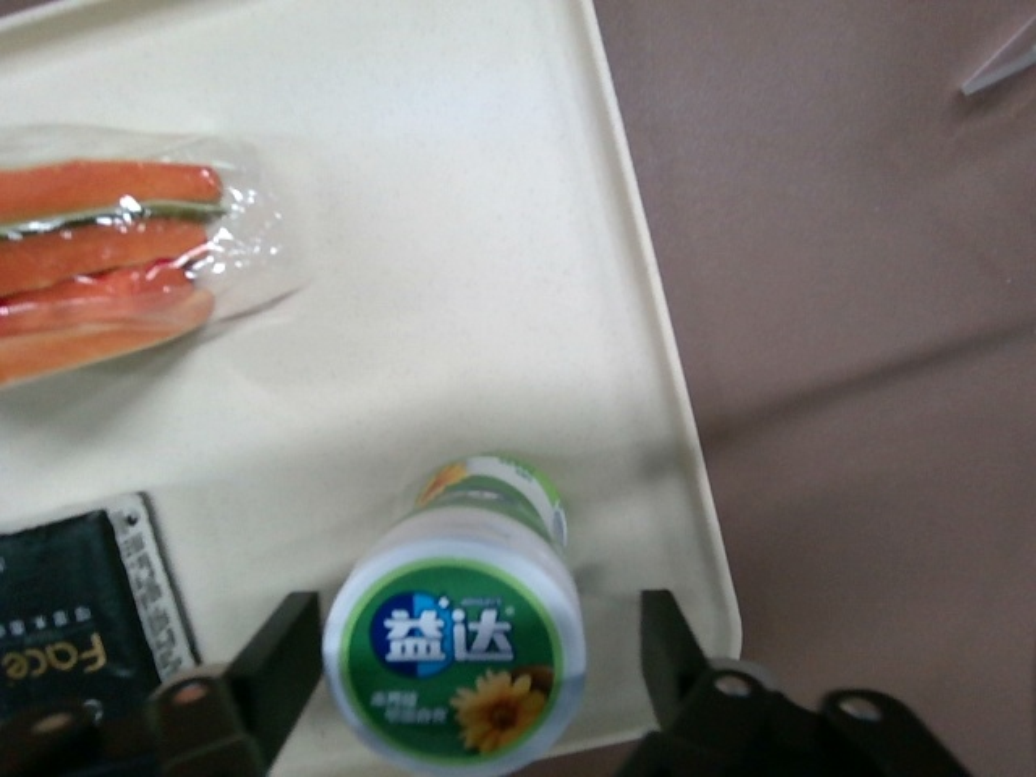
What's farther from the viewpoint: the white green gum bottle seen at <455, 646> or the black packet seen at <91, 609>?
The black packet is the farther one.
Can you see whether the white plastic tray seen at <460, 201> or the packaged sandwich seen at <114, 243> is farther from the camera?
The white plastic tray is the more distant one.
